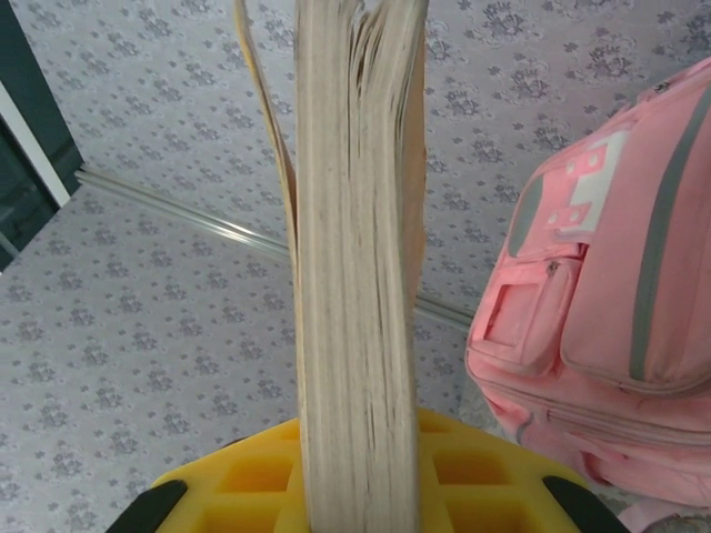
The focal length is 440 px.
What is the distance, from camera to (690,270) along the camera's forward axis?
9.57 inches

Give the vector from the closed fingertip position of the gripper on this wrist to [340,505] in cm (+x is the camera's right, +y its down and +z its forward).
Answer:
(-0.3, -0.7, -4.2)

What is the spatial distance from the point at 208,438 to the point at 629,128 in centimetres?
77.1

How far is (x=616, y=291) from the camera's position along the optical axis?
294mm

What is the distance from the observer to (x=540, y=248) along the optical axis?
451 millimetres

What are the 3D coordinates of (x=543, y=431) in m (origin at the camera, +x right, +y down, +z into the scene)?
(0.169, 0.149, 0.390)

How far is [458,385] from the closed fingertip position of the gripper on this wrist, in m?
0.876

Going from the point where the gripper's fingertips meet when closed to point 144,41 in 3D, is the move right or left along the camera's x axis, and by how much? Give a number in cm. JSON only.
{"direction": "left", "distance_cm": 32.7}

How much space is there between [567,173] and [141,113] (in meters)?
0.721

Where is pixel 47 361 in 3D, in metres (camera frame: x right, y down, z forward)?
(-0.562, 0.171, 0.779)

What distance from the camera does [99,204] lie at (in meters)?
0.953

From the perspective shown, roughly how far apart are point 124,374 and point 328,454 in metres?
0.874

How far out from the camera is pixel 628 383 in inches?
10.46

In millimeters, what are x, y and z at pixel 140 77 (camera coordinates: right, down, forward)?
(-362, -317, 718)

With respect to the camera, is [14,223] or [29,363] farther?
[14,223]

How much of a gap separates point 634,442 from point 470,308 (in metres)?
0.701

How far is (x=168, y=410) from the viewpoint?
78.0 cm

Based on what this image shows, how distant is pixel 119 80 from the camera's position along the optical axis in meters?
0.739

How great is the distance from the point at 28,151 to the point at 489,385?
2.545m

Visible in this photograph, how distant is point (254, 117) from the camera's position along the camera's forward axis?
2.350ft

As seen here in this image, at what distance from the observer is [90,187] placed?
970 mm

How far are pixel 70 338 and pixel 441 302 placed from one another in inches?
29.57

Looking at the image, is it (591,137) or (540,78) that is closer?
(591,137)

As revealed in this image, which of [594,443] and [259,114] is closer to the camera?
[594,443]

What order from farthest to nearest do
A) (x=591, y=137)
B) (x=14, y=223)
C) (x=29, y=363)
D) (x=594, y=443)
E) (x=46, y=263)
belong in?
(x=14, y=223), (x=46, y=263), (x=29, y=363), (x=591, y=137), (x=594, y=443)

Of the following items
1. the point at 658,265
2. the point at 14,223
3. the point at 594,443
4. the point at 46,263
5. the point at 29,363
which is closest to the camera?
the point at 658,265

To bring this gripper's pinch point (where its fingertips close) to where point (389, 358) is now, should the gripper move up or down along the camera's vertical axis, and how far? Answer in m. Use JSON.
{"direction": "up", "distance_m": 0.024}
